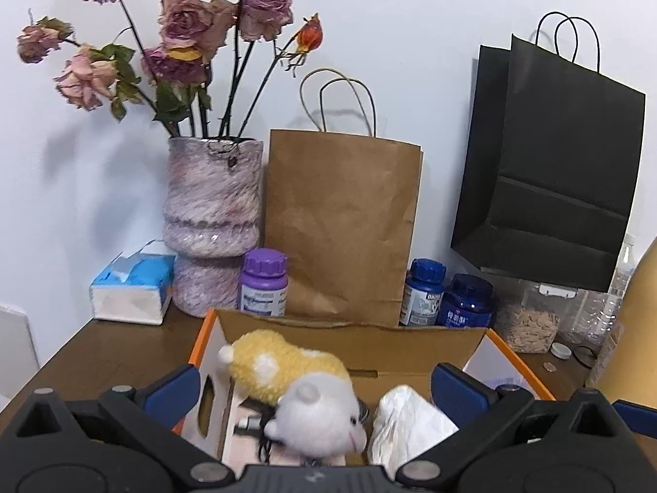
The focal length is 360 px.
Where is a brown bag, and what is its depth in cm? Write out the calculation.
Position in the image: (341, 195)
Opposite edges: (266, 187), (415, 204)
Apparent span = sqrt((415 - 266)^2 + (204 - 187)^2) = 150 px
True span: about 20.5 cm
Distance = focal length * true span / apparent span = 360 * 20.5 / 150 = 49.2 cm
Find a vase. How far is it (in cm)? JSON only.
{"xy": [212, 210], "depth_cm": 41.7}
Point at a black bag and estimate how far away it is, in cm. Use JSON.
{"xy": [554, 144], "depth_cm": 38.7}
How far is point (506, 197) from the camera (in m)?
0.412
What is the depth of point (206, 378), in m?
0.296
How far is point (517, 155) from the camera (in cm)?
39.5
